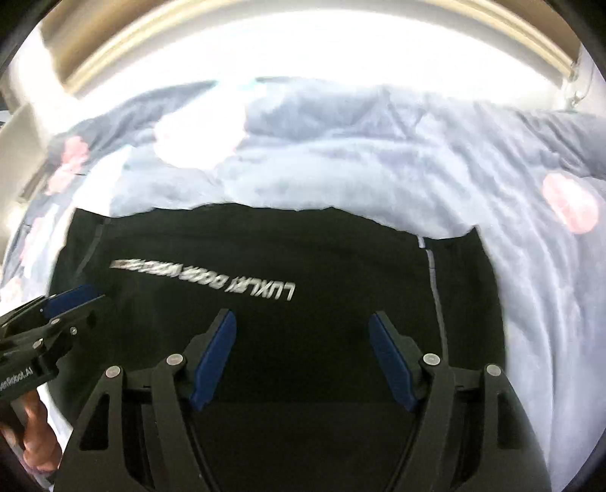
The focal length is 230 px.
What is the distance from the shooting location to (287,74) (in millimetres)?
382

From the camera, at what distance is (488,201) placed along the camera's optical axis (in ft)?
0.76

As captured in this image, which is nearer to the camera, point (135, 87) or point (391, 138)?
point (391, 138)

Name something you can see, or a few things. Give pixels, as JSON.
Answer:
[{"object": "garment", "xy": [335, 271]}]

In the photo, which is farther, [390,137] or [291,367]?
[390,137]

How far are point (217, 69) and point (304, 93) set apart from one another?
9.44 inches

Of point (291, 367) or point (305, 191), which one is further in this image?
point (305, 191)

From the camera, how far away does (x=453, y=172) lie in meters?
0.26

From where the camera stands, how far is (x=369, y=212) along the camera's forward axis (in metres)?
0.25

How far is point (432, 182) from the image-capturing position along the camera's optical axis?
25.5 cm

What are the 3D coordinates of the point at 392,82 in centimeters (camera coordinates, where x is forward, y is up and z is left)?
(35.5, 34.3, -18.4)

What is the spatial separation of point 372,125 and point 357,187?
0.13m

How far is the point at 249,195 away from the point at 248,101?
0.658 feet

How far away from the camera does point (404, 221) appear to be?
0.24m

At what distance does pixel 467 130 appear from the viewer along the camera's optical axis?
10.71 inches

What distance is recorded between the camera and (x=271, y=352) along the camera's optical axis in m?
0.13

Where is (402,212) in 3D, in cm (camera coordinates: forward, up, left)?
(24.3, 4.4, -11.3)

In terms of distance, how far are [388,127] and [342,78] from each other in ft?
0.60
